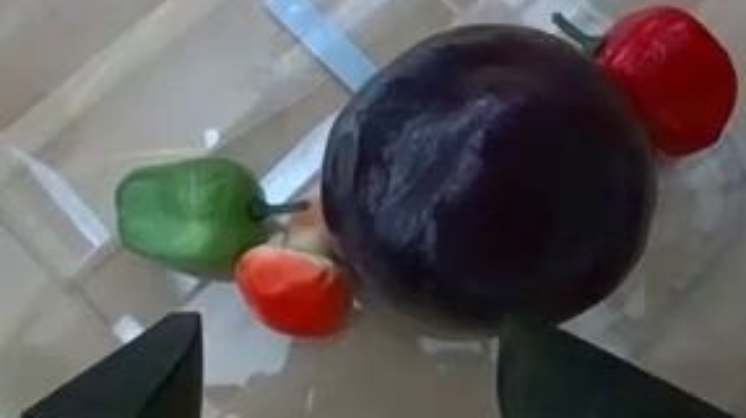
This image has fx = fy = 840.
In reality, the small green pepper is four centimetres wide.
The camera is separated from the small green pepper by nineteen centimetres.
